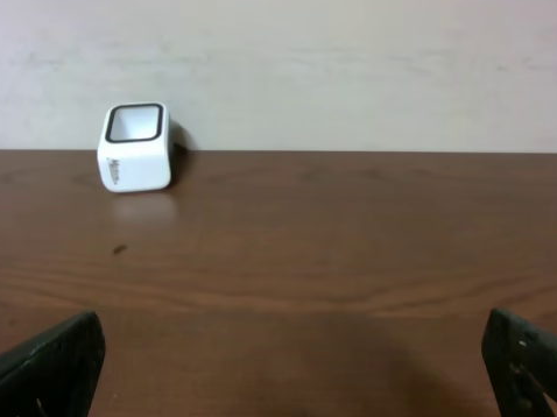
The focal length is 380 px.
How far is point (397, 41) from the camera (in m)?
0.53
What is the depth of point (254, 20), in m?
0.52
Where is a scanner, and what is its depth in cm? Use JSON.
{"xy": [135, 147], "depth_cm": 47.9}
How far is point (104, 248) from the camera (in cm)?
40.1
